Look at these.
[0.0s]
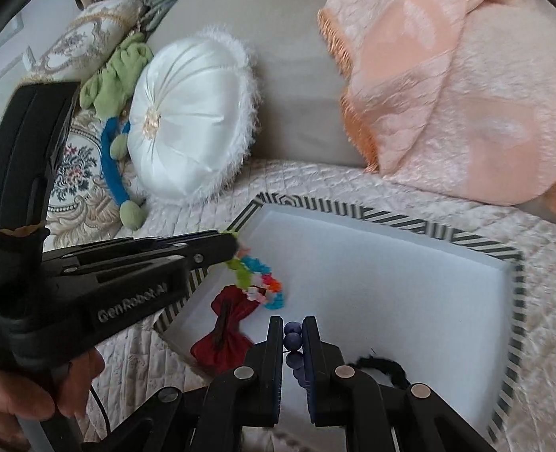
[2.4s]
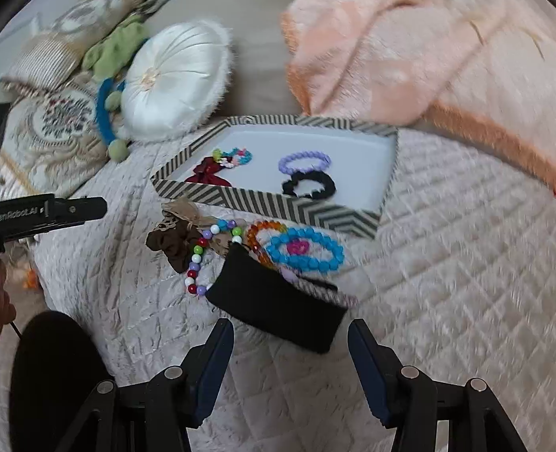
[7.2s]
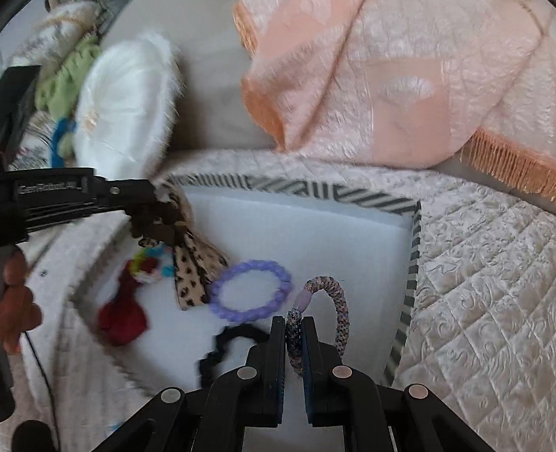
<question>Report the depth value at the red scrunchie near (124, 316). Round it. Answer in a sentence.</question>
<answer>In this image, the depth of the red scrunchie near (124, 316) is roughly 20 cm.</answer>
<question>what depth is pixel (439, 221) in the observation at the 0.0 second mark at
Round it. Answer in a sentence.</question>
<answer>Looking through the camera, pixel (439, 221) in the observation at the 0.0 second mark is about 25 cm away.</answer>
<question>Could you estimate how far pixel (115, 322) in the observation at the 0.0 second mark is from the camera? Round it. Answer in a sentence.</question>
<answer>The z-distance from the camera to pixel (115, 322) in the observation at the 0.0 second mark is 6 cm.</answer>
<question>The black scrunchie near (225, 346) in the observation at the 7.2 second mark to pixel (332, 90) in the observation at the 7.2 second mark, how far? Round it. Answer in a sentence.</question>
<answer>The segment joining the black scrunchie near (225, 346) in the observation at the 7.2 second mark and pixel (332, 90) in the observation at the 7.2 second mark has a length of 32 cm.</answer>
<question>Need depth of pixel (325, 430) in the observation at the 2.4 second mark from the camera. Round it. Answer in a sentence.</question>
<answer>The range from the camera to pixel (325, 430) in the observation at the 2.4 second mark is 12 cm.</answer>
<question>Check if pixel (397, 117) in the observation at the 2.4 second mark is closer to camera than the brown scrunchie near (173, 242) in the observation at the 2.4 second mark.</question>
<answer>no</answer>
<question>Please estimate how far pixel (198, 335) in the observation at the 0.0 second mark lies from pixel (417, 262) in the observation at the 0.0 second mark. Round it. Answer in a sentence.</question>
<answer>Going straight from pixel (198, 335) in the observation at the 0.0 second mark to pixel (417, 262) in the observation at the 0.0 second mark covers 25 cm.</answer>
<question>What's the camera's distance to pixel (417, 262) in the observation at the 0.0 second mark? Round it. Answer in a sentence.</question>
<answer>The camera sees pixel (417, 262) in the observation at the 0.0 second mark at a depth of 22 cm.</answer>
